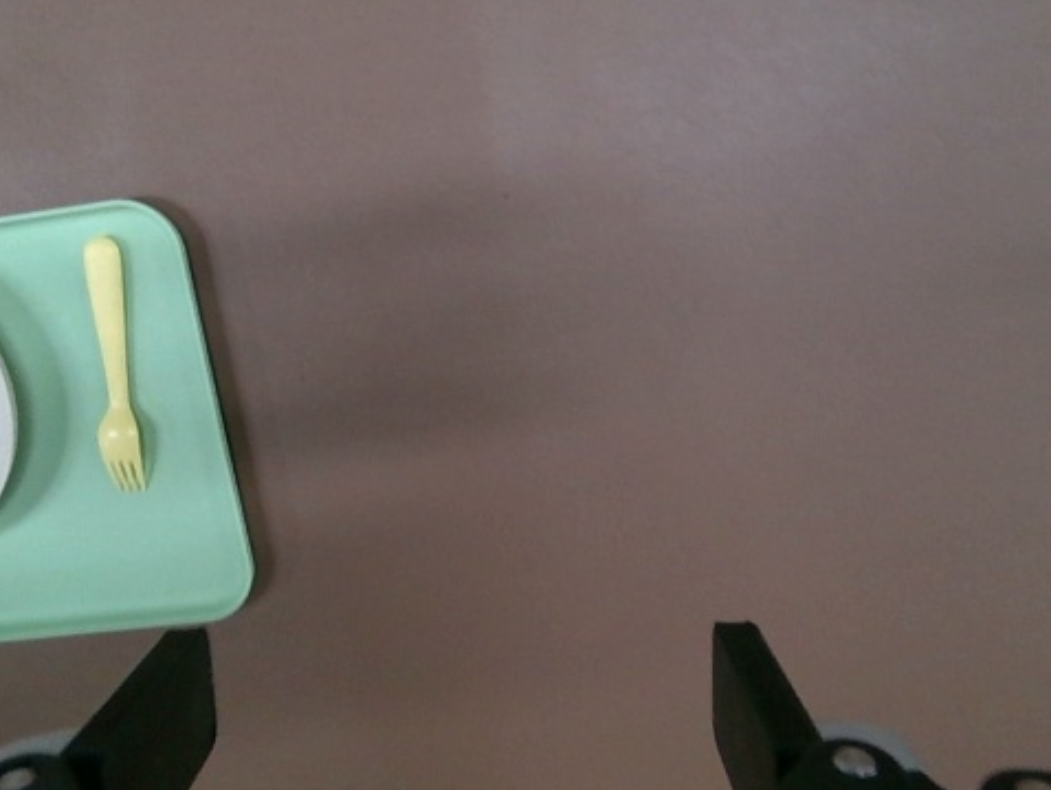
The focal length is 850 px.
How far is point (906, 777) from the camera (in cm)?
10.1
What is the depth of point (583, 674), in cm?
53.6
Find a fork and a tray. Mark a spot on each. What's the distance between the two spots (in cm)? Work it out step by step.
Fork: at (122, 450), depth ≈ 52.1 cm
Tray: at (78, 555), depth ≈ 54.0 cm
Offset across the image ≈ 8.0 cm
Depth offset = 54.0 − 52.1 = 1.9 cm
Total distance = √(offset across the image² + depth offset²) = √(8.0² + 1.9²) = 8.2 cm
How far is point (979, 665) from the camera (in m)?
0.517
